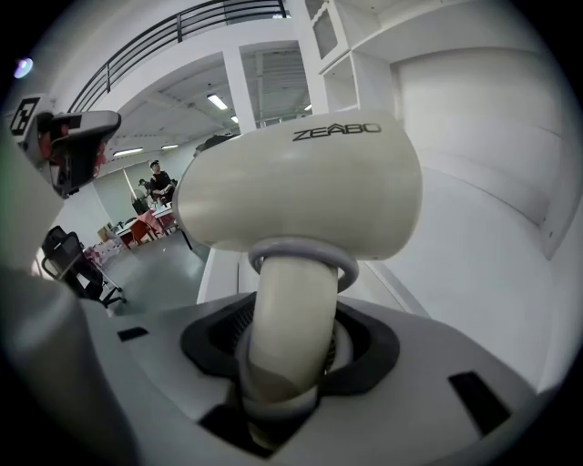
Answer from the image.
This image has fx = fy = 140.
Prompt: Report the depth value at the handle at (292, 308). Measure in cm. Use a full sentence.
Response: Looking through the camera, the handle at (292, 308) is about 6.4 cm away.

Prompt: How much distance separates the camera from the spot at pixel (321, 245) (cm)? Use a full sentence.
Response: The camera is separated from the spot at pixel (321, 245) by 6.8 cm.

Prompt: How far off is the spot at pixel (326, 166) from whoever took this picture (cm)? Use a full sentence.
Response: The camera is separated from the spot at pixel (326, 166) by 6.0 cm.

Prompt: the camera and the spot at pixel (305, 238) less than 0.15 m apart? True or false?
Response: true

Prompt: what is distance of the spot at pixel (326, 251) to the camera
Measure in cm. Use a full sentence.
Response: From the lens, the spot at pixel (326, 251) is about 6.7 cm away.

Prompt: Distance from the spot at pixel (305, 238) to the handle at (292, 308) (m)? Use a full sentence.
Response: The direct distance between the handle at (292, 308) and the spot at pixel (305, 238) works out to 0.037 m.

